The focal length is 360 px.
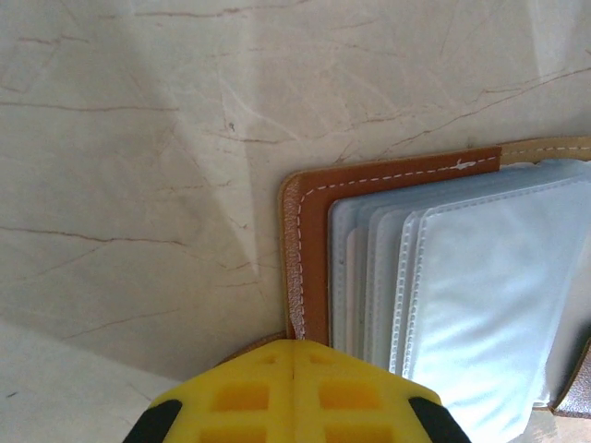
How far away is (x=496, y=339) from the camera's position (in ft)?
0.312

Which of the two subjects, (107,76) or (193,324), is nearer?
(107,76)

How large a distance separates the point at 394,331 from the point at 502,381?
0.164 ft

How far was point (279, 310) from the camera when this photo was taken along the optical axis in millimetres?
91

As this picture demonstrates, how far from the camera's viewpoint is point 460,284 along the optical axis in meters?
0.082

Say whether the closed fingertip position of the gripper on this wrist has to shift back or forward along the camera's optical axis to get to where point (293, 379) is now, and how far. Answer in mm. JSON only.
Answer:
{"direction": "back", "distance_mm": 24}

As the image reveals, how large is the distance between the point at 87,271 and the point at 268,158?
0.043m

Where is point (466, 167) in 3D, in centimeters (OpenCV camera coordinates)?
(4.3, -1.3, 8.8)

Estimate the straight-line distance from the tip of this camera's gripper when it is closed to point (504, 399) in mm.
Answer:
69

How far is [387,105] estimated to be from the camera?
0.259 ft

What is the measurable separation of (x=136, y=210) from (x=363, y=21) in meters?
0.058

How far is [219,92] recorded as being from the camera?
67 millimetres

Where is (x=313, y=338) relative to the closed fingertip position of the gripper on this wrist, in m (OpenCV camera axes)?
(0.005, -0.006, -0.001)

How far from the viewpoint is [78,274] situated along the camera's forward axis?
71 millimetres

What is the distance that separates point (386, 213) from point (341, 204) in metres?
0.010

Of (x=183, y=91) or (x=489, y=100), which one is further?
(x=489, y=100)

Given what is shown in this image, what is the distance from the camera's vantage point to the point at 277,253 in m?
0.084

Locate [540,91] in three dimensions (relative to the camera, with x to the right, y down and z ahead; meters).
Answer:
(0.064, -0.033, 0.091)

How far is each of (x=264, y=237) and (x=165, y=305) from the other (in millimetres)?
26

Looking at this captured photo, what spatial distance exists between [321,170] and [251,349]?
0.048 m

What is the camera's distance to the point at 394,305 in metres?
0.079

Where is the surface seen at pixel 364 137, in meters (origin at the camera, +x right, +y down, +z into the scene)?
(0.016, -0.019, 0.080)

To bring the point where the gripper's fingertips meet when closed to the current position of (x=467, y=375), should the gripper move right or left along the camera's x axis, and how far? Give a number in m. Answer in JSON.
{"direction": "right", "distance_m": 0.047}

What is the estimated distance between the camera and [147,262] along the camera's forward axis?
75 millimetres
